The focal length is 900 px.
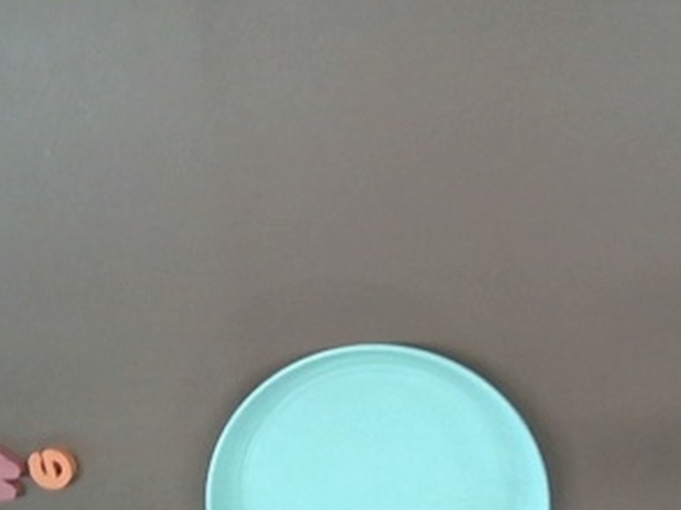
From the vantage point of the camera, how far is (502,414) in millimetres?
496

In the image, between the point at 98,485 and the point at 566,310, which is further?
the point at 98,485

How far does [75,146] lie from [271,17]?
0.13 m

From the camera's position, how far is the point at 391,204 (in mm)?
504

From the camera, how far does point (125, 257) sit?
527mm

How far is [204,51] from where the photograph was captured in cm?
50.6

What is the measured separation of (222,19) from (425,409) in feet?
0.80

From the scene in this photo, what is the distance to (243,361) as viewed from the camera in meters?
0.53

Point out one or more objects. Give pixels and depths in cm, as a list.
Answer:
- green plate [379,506]: 52.6 cm

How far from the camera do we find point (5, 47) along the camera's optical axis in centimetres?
51.9

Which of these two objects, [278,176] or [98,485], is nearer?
[278,176]

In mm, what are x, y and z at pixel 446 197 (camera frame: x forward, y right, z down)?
(499, 60, -31)

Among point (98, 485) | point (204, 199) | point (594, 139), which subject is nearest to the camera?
point (594, 139)

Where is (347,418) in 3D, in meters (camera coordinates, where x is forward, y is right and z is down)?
(0.519, 0.004, 0.096)

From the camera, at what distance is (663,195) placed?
1.589 feet

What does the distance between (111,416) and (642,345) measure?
0.32 metres

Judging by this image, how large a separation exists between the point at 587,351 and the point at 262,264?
193mm

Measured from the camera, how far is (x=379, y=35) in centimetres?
49.3
